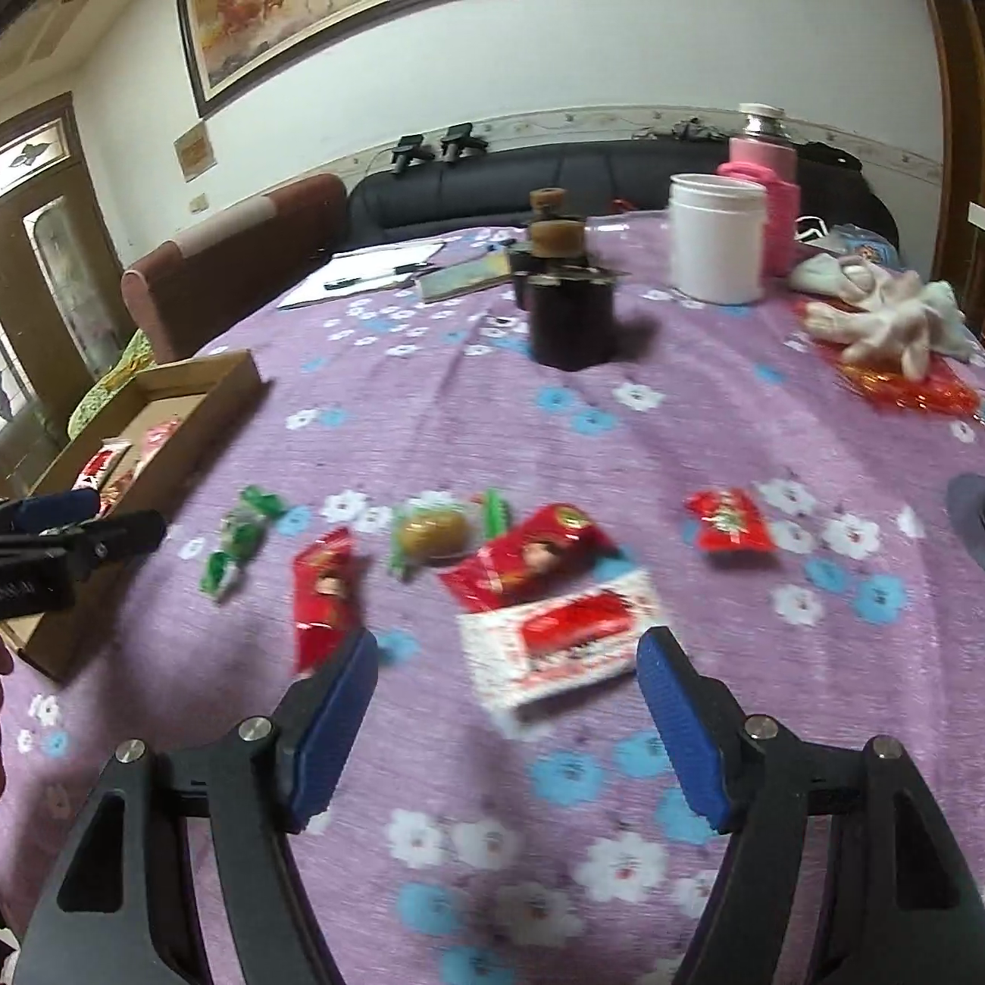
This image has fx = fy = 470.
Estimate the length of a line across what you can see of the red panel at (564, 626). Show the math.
True size ≈ 4.0 cm
Edges: (521, 640), (631, 605)
Size in the image = sqrt((631 - 521)^2 + (640 - 605)^2) = 115 px
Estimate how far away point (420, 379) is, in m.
0.30
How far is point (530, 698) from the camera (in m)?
0.14
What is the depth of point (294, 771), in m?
0.06
